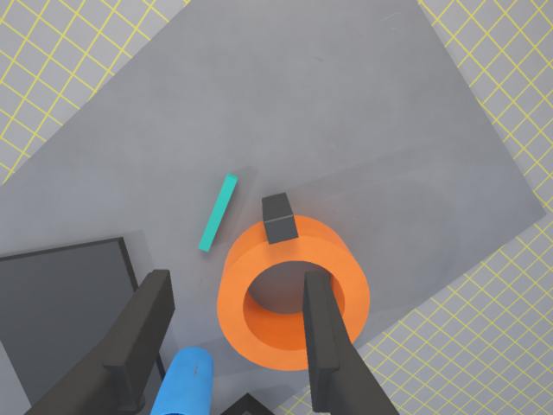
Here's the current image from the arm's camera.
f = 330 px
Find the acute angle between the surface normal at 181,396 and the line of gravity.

89 deg

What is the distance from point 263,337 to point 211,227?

95 millimetres

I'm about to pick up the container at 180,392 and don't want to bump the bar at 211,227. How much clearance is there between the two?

99 millimetres

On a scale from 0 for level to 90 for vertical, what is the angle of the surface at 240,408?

90 deg

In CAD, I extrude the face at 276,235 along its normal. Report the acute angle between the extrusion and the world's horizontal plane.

90 deg

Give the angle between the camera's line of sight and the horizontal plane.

74 deg

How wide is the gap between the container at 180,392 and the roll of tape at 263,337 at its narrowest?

46 millimetres

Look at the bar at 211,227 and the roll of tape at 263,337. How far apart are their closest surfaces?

16 millimetres

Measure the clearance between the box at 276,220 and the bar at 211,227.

24 millimetres

